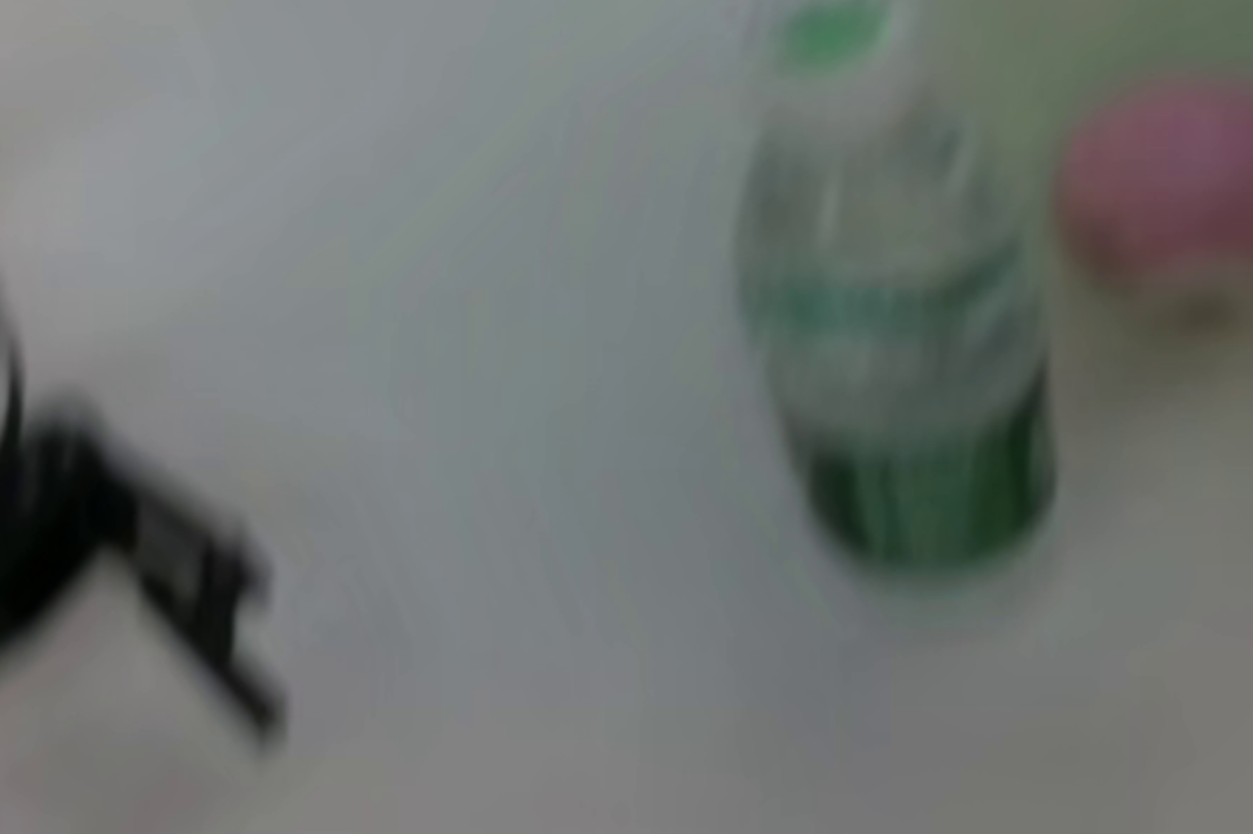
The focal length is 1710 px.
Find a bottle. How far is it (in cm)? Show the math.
Position in the image: (895, 332)
Opposite edges: (743, 320), (1022, 227)
Apparent size = √((1022 − 743)² + (320 − 227)²) = 294 px
Physical size ≈ 5.9 cm
Distance from the camera = focal length × physical size / apparent size = 1710 × 5.9 / 294 = 34.3 cm
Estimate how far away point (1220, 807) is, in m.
0.362
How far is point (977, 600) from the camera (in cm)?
40.8
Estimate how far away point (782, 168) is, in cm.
30.0
